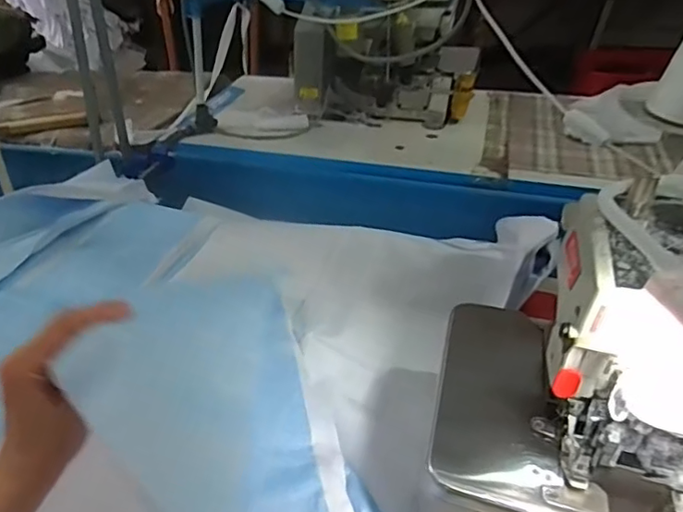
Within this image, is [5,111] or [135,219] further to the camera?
[5,111]

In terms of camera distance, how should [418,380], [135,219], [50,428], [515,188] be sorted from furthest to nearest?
[515,188], [135,219], [418,380], [50,428]

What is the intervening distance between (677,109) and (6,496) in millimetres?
660

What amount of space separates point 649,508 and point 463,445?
0.124 meters

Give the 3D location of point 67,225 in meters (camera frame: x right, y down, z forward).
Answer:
(-0.426, -0.048, 0.784)

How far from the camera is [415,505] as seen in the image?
17.75 inches

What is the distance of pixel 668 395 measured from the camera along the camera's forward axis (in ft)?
1.039

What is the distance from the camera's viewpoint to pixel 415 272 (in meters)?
0.704

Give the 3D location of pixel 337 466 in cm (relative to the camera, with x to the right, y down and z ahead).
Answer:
(-0.4, 17.9, 44.6)

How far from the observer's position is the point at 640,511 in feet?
1.315

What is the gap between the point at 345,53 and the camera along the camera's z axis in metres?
1.171

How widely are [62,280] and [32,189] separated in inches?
9.58

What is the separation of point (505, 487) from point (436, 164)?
754 millimetres

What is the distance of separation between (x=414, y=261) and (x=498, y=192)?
1.041 ft

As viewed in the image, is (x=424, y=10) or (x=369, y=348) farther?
(x=424, y=10)

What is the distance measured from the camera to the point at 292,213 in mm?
1089

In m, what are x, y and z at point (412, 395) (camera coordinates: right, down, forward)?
(0.068, 0.142, 0.551)

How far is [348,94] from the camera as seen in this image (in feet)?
4.002

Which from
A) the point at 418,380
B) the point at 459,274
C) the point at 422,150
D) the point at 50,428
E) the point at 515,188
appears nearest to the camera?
the point at 50,428

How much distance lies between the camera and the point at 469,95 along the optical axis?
119.4 centimetres

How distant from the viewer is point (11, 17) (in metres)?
1.360

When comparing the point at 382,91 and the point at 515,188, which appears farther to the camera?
the point at 382,91

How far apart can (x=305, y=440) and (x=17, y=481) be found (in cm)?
23.9
